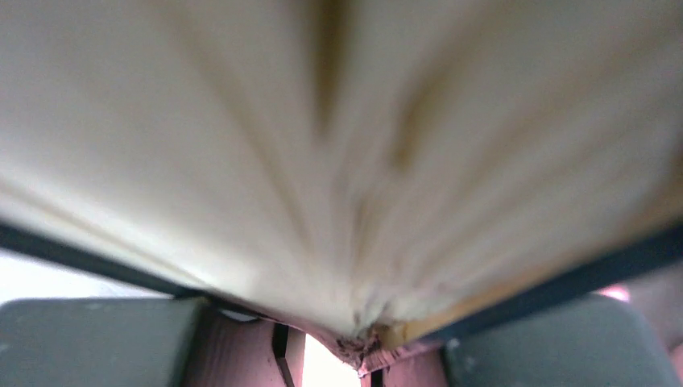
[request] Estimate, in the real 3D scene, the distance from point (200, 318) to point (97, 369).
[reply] 0.009m
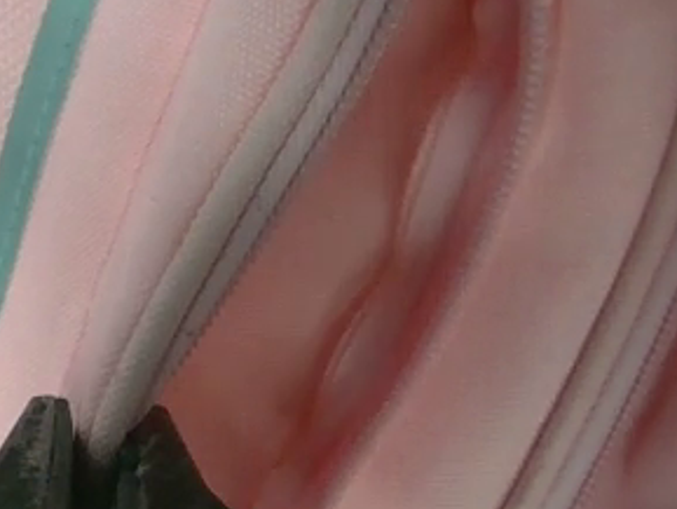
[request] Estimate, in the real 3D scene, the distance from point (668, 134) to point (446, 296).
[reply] 0.037m
